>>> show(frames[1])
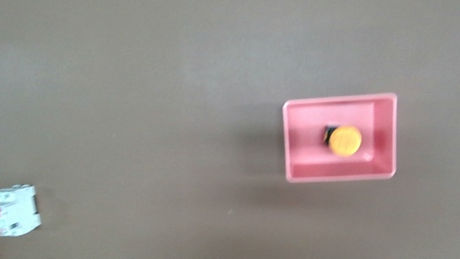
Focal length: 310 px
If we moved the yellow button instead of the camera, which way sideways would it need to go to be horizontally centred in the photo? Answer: left
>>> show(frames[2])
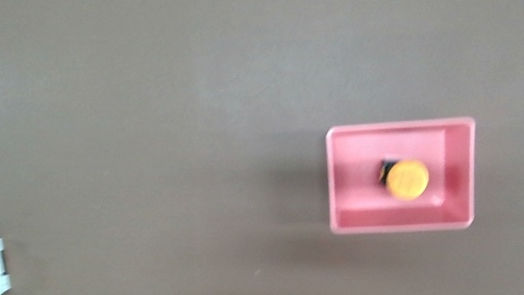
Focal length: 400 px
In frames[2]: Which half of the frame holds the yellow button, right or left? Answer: right
